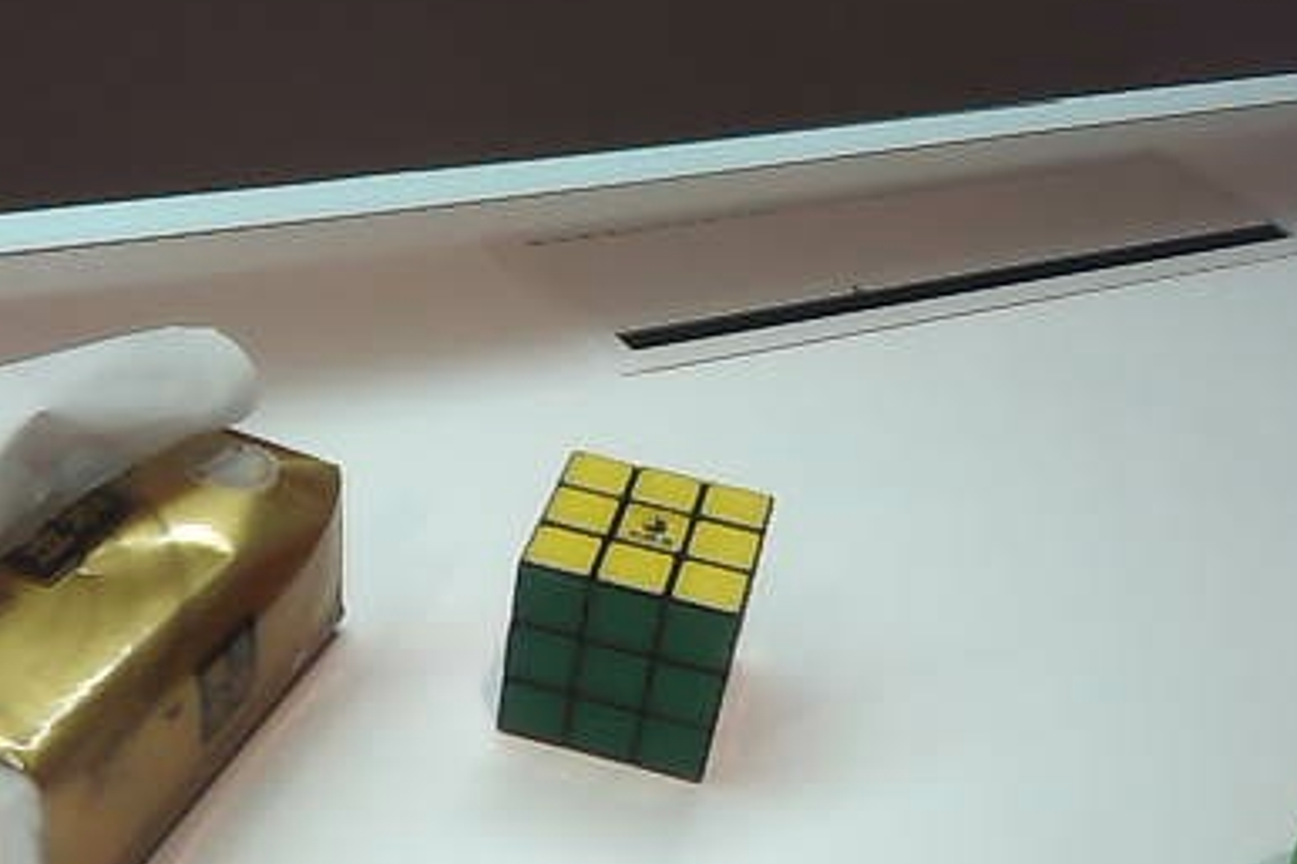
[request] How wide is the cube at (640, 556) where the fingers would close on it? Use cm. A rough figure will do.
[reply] 6
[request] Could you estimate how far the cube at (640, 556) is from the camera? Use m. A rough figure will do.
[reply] 0.38
